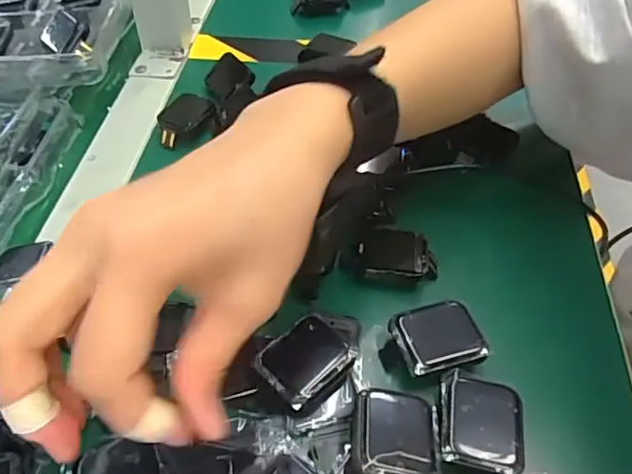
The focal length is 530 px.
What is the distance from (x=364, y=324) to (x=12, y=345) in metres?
0.188

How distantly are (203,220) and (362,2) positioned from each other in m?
0.446

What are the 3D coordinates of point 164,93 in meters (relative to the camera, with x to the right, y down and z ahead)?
(-0.123, -0.116, 0.425)

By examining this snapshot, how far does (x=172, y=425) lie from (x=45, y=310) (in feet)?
0.176

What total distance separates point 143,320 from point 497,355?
0.236m

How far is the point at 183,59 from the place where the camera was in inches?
17.80

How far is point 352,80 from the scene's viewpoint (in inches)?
8.31

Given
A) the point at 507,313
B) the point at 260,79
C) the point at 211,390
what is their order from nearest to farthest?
1. the point at 211,390
2. the point at 507,313
3. the point at 260,79

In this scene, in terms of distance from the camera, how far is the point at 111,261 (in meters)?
0.145

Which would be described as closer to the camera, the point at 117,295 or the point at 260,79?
the point at 117,295

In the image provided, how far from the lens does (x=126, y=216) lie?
15.3 centimetres

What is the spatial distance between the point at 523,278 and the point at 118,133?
0.976 feet

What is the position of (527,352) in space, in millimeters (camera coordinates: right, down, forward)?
(122, 68, 320)

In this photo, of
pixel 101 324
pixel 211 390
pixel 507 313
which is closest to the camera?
pixel 101 324

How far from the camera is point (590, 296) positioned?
1.085 feet

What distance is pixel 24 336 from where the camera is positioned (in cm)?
15.0

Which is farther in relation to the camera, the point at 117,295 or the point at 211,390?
the point at 211,390

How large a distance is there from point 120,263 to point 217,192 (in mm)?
39

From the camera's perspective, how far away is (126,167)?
363mm

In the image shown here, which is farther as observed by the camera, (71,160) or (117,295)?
(71,160)

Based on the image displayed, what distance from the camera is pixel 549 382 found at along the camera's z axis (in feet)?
1.027

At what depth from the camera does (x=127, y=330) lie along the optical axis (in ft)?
0.477

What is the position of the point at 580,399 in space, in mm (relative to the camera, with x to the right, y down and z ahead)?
(146, 91, 307)
